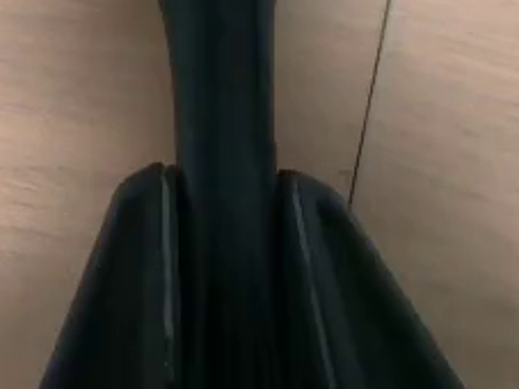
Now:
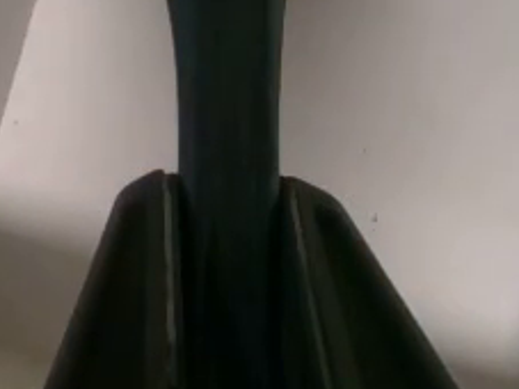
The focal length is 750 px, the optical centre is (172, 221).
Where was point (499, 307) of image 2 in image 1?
out of view
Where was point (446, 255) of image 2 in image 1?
out of view
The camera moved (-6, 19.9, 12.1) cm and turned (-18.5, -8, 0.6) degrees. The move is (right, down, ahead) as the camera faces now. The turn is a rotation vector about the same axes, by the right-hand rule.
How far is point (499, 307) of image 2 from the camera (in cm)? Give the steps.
Same point in image 1: out of view, so can't triangulate
Depth ~ 36.8 cm
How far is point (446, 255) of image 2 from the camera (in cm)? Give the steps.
Same point in image 1: out of view, so can't triangulate
Depth ~ 37.2 cm
